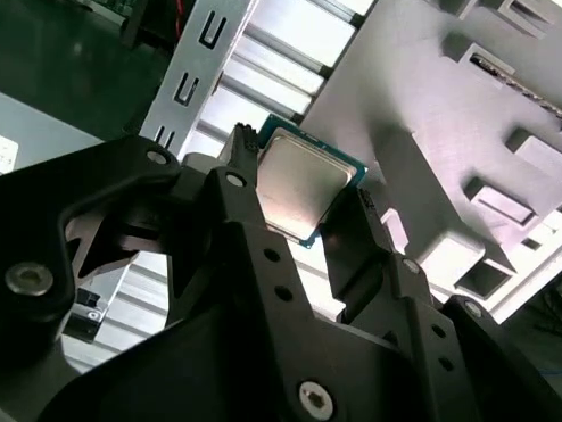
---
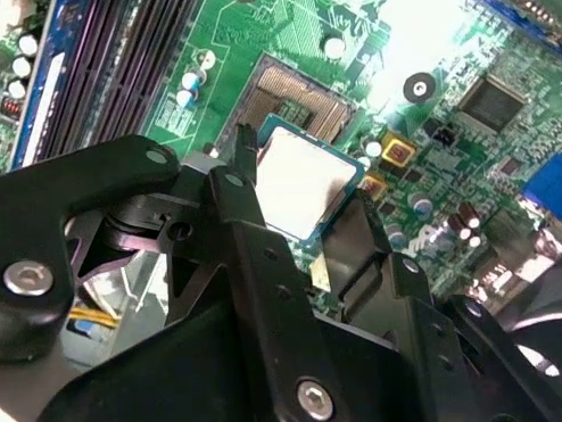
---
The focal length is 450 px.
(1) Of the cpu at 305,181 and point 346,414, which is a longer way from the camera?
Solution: The cpu at 305,181.
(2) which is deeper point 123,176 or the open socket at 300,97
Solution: The open socket at 300,97.
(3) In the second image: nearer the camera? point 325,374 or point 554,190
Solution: Point 325,374.
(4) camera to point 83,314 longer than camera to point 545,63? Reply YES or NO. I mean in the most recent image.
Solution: YES.
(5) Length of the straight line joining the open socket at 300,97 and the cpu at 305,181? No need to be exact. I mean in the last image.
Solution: Roughly 0.04 metres.
